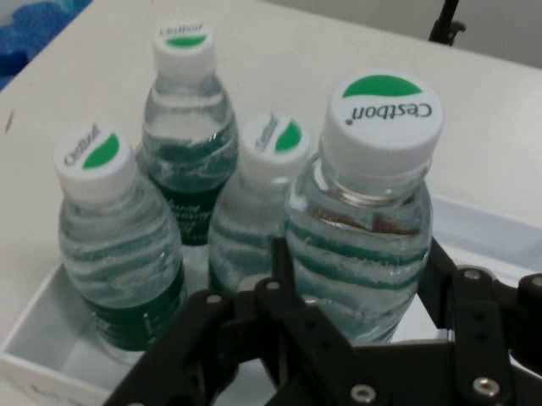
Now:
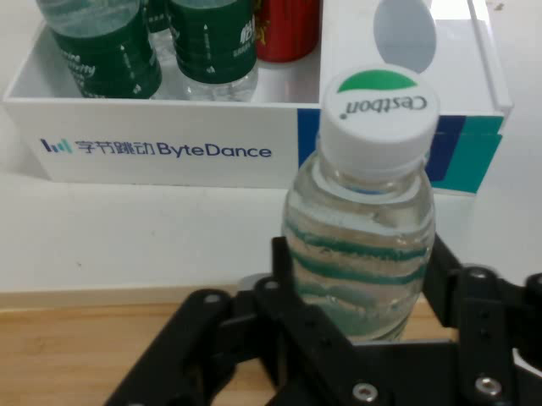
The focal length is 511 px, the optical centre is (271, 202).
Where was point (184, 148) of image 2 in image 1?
out of view
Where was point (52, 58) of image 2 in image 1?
[72, 285]
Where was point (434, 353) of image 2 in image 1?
on the gripper
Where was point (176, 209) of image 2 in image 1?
out of view
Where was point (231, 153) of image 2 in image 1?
out of view
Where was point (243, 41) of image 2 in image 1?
hidden
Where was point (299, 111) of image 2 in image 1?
out of view
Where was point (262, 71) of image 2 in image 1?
hidden
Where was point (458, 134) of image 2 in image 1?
out of view
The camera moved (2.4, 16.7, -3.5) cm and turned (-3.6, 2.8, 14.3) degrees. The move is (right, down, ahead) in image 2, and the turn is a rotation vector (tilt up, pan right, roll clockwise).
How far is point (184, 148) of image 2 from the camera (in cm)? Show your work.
Same point in image 1: out of view, so can't triangulate
Depth ≈ 33.2 cm
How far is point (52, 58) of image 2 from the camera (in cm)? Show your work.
Same point in image 1: (72, 285)
Lens distortion: small
With the camera's turn undone = (72, 285) rotated by (3.6, -2.8, -14.3) degrees = (68, 304)
Shift in y = 304 − 58 = 246 px
Pixels from centre = 304 − 202 = 102 px
Depth = (focal length × move down − pixels from centre × move ahead) ÷ shift = (511 × 16.7 − 102 × (-3.5)) ÷ 246 = (8533.7 − (-357)) ÷ 246 = 8890.7 ÷ 246 = 36.1 cm
